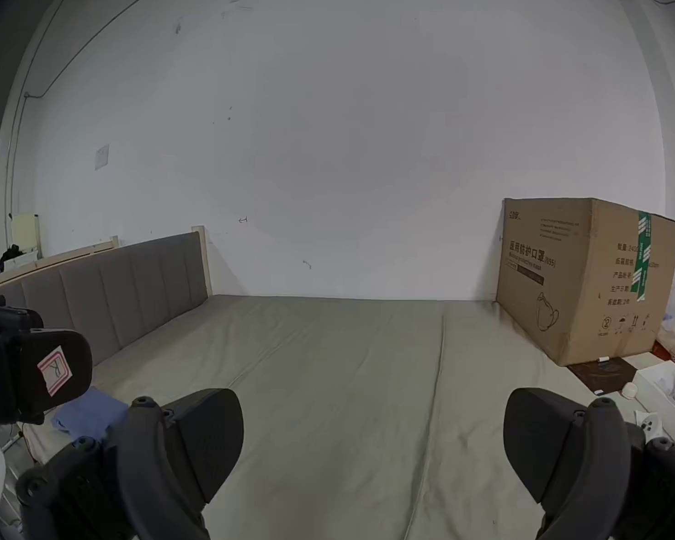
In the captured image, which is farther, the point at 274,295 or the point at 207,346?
the point at 274,295

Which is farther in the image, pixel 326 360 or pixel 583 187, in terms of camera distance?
pixel 583 187

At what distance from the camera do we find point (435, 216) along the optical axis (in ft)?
3.588

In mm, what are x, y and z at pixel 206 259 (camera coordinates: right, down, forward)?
(-736, -58, 1351)

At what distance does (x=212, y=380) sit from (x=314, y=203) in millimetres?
860

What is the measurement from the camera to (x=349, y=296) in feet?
4.128

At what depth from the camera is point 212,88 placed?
113.4 centimetres

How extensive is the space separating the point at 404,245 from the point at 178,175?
1325 millimetres

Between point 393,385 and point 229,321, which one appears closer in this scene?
point 393,385

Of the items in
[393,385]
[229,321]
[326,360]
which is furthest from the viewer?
[229,321]

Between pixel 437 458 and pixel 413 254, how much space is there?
911mm

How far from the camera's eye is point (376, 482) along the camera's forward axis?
1.083 ft

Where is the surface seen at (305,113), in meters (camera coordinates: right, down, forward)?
(-0.168, -0.738, 1.090)

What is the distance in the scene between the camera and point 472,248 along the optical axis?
3.581ft

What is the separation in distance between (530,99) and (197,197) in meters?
1.816

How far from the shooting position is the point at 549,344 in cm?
61.4

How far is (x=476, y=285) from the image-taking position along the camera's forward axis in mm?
1126

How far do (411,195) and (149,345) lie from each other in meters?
1.231

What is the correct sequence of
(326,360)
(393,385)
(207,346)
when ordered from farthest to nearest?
(207,346), (326,360), (393,385)

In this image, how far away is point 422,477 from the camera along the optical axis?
32.6 centimetres

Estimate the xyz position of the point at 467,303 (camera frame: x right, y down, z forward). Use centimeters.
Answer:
(59.6, 15.7, 108.7)

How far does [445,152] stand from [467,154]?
10.4 centimetres

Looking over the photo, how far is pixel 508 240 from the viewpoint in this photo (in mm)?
984
